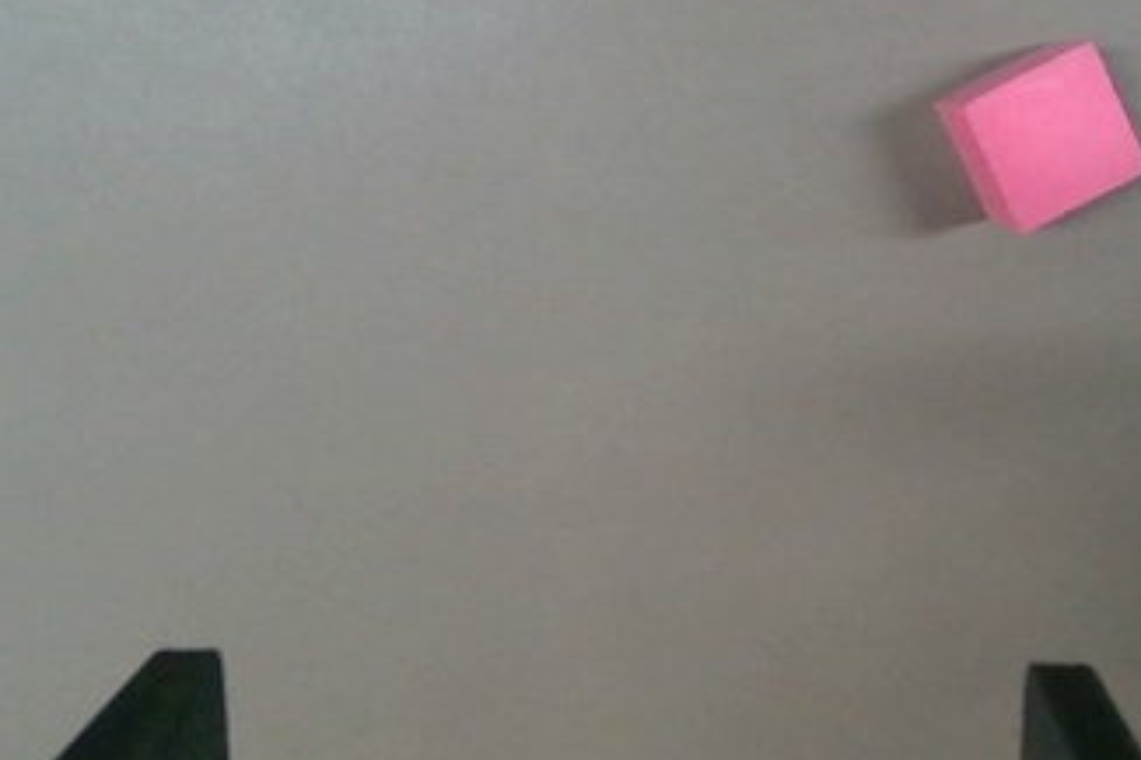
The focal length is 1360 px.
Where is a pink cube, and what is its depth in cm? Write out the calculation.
Position in the image: (1044, 141)
Edge pixels: (967, 173), (1118, 98)
Span in pixels = sqrt((1118 - 967)^2 + (173 - 98)^2) = 169 px
True span: about 6.7 cm
Depth = focal length * true span / span in pixels = 1360 * 6.7 / 169 = 53.9 cm
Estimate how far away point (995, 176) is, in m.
0.56
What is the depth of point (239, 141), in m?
0.61
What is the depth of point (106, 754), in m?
0.13
